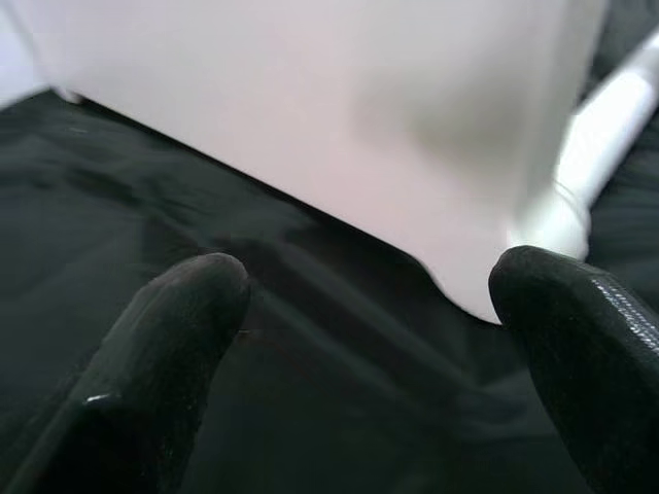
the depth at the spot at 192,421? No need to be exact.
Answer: Somewhere near 7 cm.
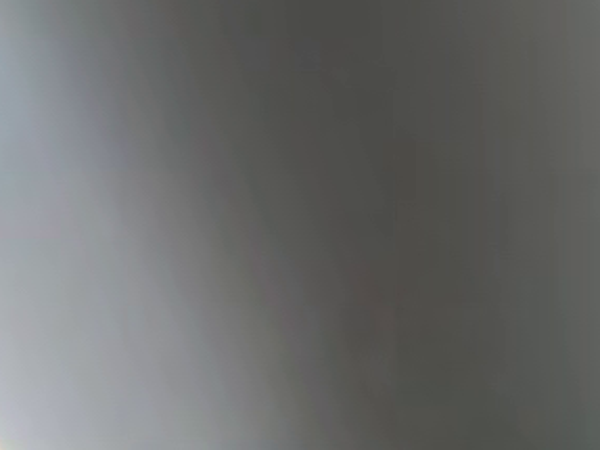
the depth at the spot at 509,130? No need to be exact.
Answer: Somewhere near 5 cm.
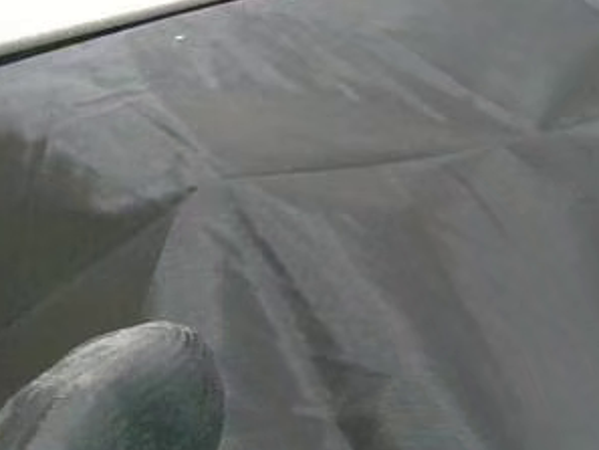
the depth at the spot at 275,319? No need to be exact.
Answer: Somewhere near 26 cm.
